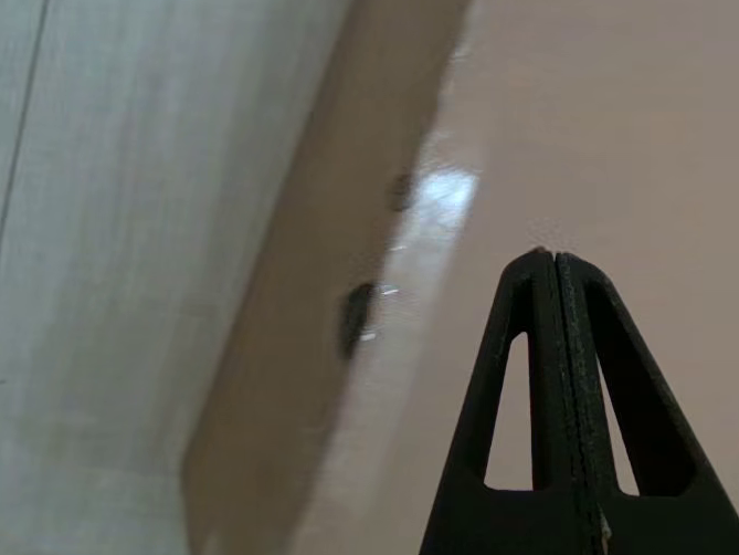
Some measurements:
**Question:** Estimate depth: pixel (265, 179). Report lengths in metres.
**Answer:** 0.326m

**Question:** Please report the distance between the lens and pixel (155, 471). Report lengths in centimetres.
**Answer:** 36.8cm

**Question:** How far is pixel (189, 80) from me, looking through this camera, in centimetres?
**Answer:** 30.3cm

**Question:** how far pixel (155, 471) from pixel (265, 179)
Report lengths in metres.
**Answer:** 0.155m

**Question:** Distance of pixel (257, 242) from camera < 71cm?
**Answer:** Yes

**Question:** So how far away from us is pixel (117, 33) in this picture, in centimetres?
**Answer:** 29.1cm

